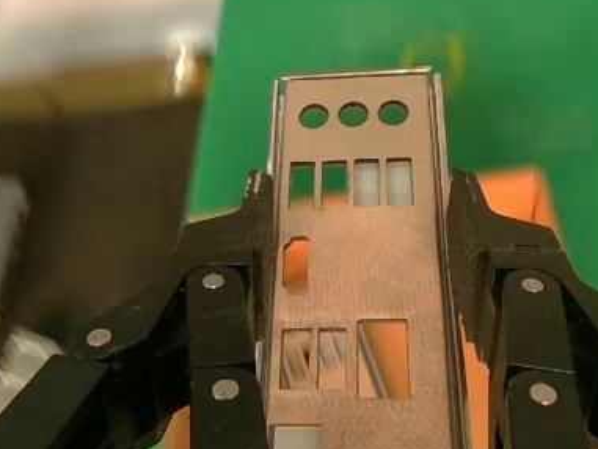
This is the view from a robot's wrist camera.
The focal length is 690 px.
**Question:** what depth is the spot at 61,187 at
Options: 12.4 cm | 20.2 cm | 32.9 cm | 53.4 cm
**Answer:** 53.4 cm

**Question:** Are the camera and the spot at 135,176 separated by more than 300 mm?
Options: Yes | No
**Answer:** Yes

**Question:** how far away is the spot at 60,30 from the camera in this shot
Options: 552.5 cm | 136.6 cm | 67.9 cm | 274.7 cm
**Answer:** 67.9 cm

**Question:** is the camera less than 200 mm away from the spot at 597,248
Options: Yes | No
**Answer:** No

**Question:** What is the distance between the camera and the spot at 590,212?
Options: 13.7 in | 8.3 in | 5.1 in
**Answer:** 13.7 in

